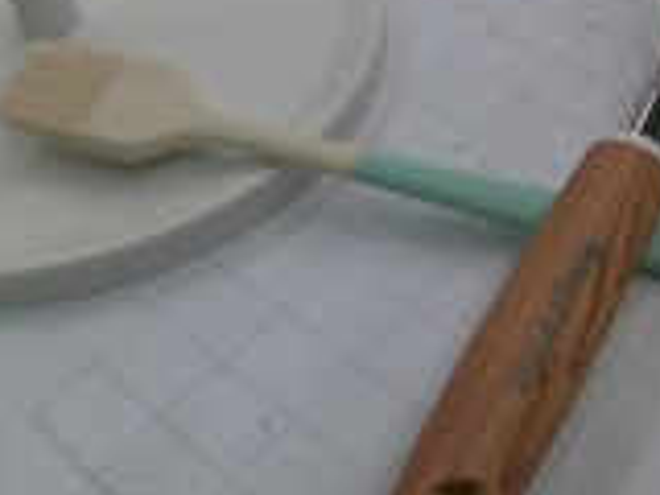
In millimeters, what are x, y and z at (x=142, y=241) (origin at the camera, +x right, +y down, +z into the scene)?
(-47, -1, 219)

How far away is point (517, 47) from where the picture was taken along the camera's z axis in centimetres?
27.6

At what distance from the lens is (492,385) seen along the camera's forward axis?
171 mm

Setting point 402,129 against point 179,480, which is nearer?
point 179,480

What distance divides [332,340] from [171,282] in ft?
0.147

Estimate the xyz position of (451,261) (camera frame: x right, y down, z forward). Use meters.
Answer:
(0.029, 0.004, 0.223)

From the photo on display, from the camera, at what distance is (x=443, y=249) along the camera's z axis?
0.741ft

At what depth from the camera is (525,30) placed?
28.0 cm

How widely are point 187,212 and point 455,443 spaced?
95 mm

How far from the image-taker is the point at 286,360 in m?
0.207

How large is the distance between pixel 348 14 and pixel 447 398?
142 mm

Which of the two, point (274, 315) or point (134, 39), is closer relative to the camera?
point (274, 315)

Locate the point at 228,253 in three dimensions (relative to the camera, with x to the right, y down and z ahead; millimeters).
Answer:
(-26, 2, 229)

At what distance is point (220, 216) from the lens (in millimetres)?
226

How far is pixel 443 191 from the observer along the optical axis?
8.71 inches

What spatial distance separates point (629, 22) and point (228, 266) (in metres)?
0.146

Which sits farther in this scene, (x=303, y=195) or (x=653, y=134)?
(x=303, y=195)

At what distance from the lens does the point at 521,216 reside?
218mm

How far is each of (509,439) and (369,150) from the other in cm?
8.9

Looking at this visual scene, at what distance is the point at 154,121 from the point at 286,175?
37 millimetres

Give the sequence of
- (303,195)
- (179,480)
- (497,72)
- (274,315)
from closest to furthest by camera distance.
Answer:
(179,480) < (274,315) < (303,195) < (497,72)

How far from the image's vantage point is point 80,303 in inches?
8.72

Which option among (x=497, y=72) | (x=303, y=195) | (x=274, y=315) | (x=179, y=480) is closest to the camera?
(x=179, y=480)
